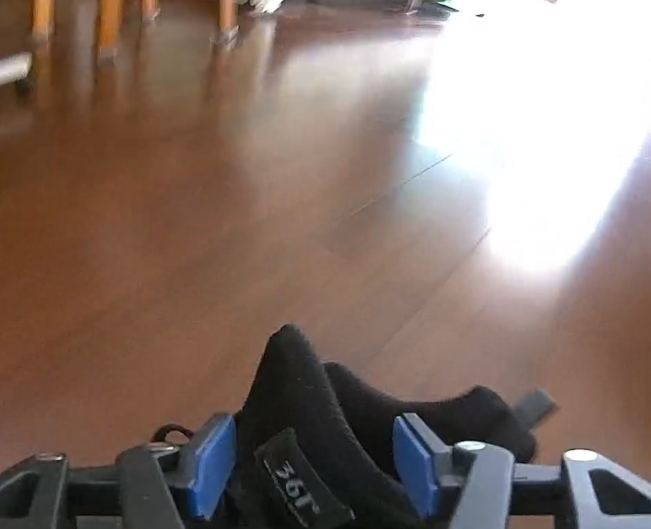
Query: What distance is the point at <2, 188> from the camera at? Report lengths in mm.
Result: 498 mm
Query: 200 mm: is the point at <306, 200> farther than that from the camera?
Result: Yep
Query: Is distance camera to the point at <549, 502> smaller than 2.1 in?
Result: Nope
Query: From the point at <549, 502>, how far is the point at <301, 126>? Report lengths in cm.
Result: 74.0 cm
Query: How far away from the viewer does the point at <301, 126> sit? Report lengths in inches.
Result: 30.1 in
